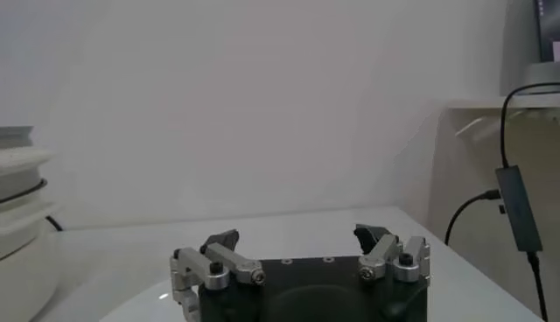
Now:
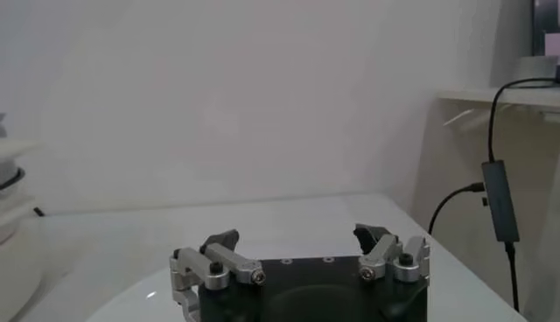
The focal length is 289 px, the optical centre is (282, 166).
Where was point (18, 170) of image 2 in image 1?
[42, 180]
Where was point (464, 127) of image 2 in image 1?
[475, 136]
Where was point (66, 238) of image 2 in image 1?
[82, 250]
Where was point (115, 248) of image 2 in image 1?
[129, 259]
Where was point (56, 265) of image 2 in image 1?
[71, 275]
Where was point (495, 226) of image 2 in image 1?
[514, 233]
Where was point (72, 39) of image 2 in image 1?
[94, 61]
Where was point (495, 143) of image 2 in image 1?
[509, 151]
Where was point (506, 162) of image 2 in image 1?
[521, 168]
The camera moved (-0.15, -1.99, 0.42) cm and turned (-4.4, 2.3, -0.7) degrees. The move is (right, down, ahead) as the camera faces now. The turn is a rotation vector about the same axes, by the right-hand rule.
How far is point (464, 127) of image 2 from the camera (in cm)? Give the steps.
Match in image 1: (475, 136)
Lens distortion: small
With the camera's turn undone = (475, 136) rotated by (4.4, -2.3, 0.7) degrees = (461, 117)
Parallax in y = 117 - 127 = -10 px
Pixels from centre = 117 - 166 = -49 px
Depth = (focal length * move down - pixels from centre * move ahead) / parallax = (289 * (-1.99) - (-49) * 0.42) / (-10) = (-575.11 - (-20.58)) / (-10) = -554.53 / (-10) = 55.5 cm
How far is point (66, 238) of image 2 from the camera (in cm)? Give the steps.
Match in image 1: (82, 250)
Lens distortion: small
With the camera's turn undone = (82, 250) rotated by (4.4, -2.3, 0.7) degrees = (68, 226)
Parallax in y = 226 - 238 = -12 px
Pixels from centre = 226 - 166 = 60 px
Depth = (focal length * move down - pixels from centre * move ahead) / parallax = (289 * (-1.99) - 60 * 0.42) / (-12) = (-575.11 - 25.2) / (-12) = -600.31 / (-12) = 50.0 cm
